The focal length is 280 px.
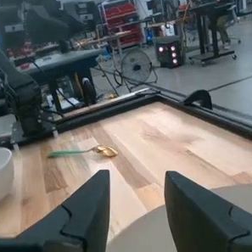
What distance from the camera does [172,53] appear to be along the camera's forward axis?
485.7cm

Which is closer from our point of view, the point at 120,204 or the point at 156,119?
the point at 120,204

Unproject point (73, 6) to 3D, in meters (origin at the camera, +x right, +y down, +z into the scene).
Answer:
(-0.091, -0.205, 0.477)

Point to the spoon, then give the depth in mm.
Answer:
(84,153), 591 mm

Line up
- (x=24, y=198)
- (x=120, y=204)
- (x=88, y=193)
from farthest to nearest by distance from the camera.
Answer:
1. (x=24, y=198)
2. (x=120, y=204)
3. (x=88, y=193)

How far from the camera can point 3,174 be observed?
43.9 centimetres

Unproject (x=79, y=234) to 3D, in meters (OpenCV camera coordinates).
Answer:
(-0.010, 0.024, 0.059)

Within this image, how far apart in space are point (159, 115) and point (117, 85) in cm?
376.5

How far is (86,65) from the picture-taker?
1.21 meters

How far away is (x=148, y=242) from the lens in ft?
1.04

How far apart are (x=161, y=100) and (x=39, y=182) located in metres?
0.43

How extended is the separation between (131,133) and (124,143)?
0.04 meters

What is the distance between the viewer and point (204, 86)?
11.952 ft

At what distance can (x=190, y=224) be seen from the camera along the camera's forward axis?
0.08 metres

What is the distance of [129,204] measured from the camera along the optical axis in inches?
15.38

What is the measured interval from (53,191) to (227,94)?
3.03m

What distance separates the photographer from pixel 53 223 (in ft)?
0.21

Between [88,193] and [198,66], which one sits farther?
[198,66]
